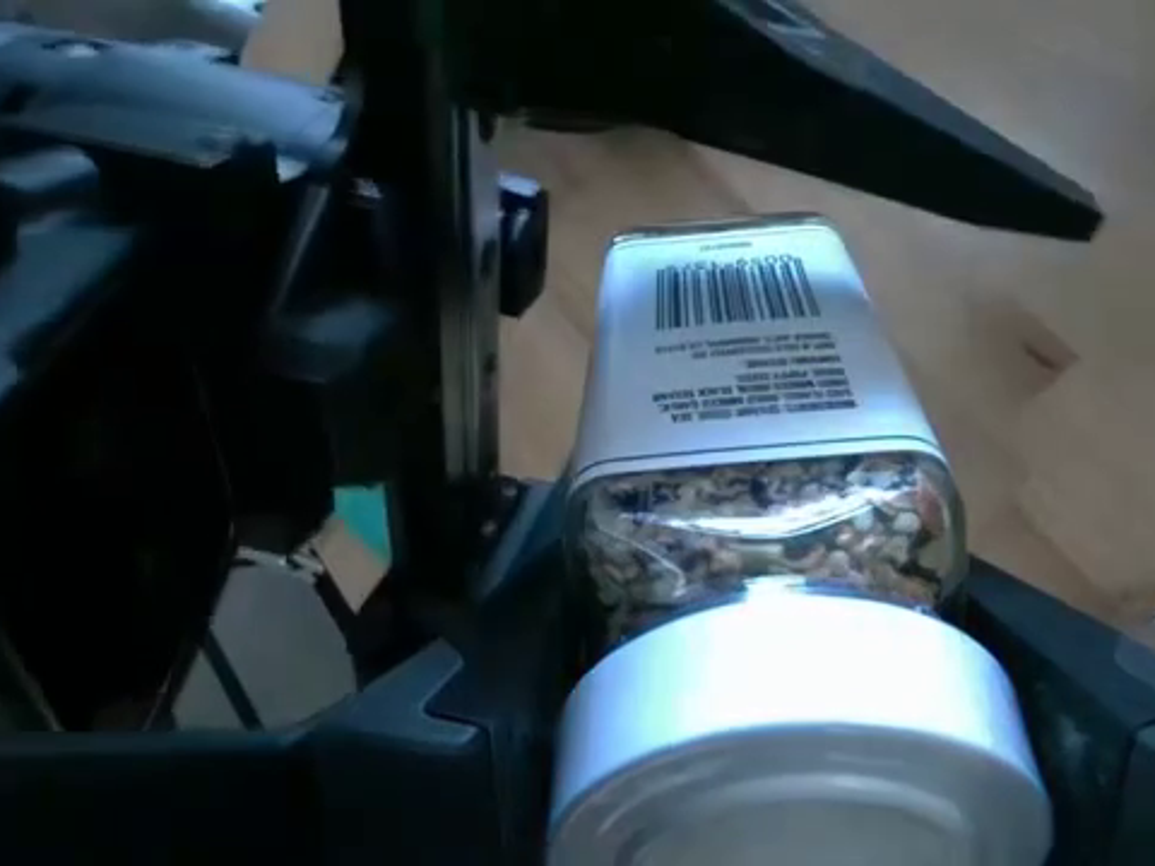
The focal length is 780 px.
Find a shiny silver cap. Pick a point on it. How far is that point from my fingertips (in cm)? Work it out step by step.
Where the fingertips would meet: pixel (761, 567), depth ≈ 10.9 cm
Shiny silver cap: pixel (792, 734), depth ≈ 5.8 cm
Ahead = object depth − fingertip depth = 5.8 − 10.9 = -5.1 cm
Right of the fingertips ≈ -0.3 cm
Down from the fingertips ≈ 0.4 cm
Total distance = √(ahead² + right² + down²) = √((-5.1)² + (-0.3)² + 0.4²) = 5.1 cm
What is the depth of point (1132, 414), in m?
0.28
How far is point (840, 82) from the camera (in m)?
0.09
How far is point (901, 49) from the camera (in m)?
0.32
